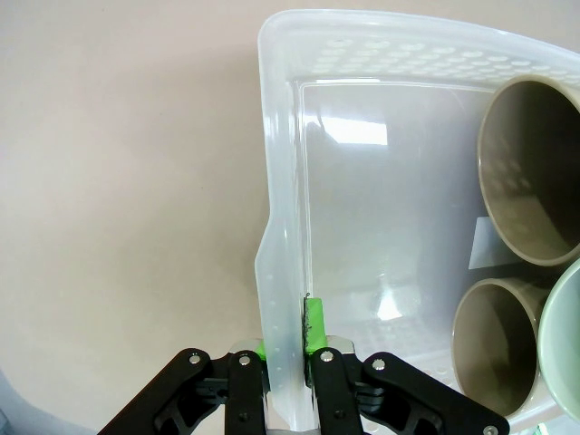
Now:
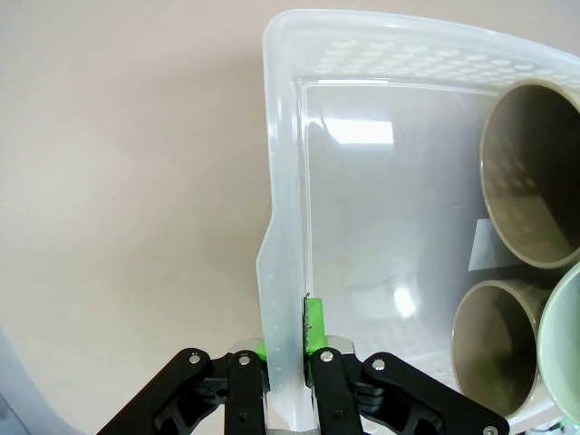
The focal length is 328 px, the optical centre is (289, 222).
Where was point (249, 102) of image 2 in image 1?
[161, 74]
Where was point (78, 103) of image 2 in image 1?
[27, 80]
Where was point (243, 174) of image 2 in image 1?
[154, 143]
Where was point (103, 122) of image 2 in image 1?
[45, 97]
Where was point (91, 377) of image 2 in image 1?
[37, 346]
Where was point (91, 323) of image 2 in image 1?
[33, 289]
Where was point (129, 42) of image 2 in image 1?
[70, 24]
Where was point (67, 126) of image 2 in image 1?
[18, 101]
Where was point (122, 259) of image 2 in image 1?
[56, 226]
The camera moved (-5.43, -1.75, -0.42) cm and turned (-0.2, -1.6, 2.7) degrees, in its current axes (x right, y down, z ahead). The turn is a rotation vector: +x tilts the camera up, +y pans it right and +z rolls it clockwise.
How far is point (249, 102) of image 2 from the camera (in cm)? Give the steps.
Match in image 1: (161, 74)
Lens distortion: too large to triangulate
Estimated depth ≈ 18.3 cm
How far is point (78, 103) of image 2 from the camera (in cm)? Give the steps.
Match in image 1: (27, 80)
Lens distortion: too large to triangulate
Estimated depth ≈ 18.9 cm
